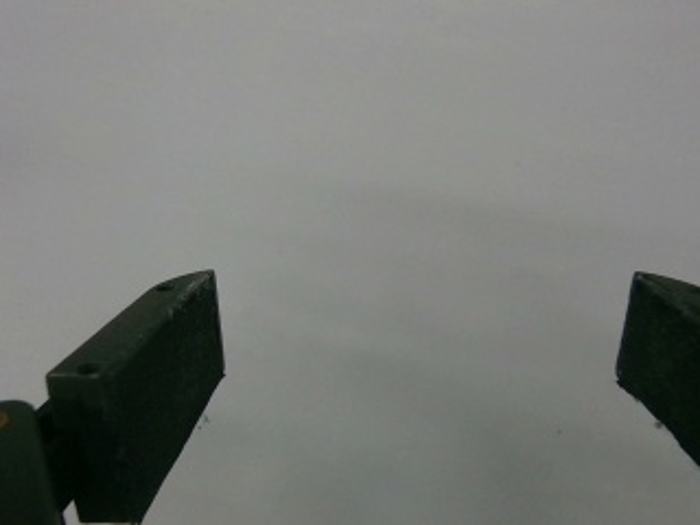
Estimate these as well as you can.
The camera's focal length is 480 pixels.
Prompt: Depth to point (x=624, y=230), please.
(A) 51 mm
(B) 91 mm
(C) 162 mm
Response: C

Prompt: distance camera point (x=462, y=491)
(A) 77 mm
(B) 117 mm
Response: B

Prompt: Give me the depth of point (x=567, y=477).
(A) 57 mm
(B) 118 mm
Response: B

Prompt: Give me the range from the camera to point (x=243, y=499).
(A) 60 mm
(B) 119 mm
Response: B

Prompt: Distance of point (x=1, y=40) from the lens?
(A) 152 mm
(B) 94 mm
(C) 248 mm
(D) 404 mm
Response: C

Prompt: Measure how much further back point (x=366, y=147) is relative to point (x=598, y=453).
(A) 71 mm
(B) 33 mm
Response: A

